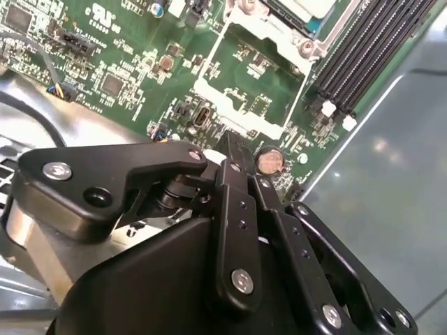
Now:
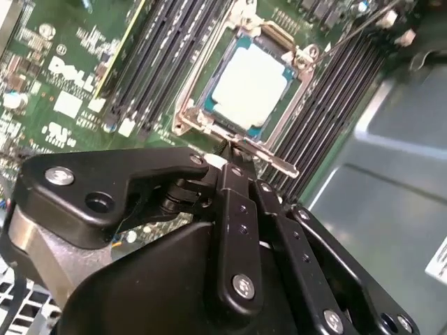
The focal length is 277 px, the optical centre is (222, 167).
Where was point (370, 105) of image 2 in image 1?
out of view
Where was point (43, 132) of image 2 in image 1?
[87, 13]
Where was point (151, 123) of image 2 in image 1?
[201, 7]
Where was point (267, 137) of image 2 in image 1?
[326, 35]
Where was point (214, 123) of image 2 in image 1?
[269, 12]
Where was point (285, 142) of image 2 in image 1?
[345, 42]
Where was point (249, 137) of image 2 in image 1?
[307, 32]
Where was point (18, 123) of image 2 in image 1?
[60, 2]
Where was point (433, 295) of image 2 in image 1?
out of view
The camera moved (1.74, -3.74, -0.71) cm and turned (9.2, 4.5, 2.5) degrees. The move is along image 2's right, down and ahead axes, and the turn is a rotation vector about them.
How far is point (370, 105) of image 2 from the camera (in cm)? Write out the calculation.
Same point in image 1: out of view, so can't triangulate
Depth ~ 21.6 cm
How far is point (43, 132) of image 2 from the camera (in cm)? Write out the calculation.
Same point in image 1: (87, 13)
Lens distortion: small
Without the rotation = (87, 13) rotated by (-9.2, -4.5, -2.5) degrees = (64, 68)
Disparity in y = 68 - 132 = -64 px
Pixels from centre = 68 - 167 = -99 px
Depth = (focal length * move down - pixels from centre * move ahead) / disparity = (277 * (-3.74) - (-99) * (-0.71)) / (-64) = (-1035.98 - 70.29) / (-64) = -1106.27 / (-64) = 17.3 cm
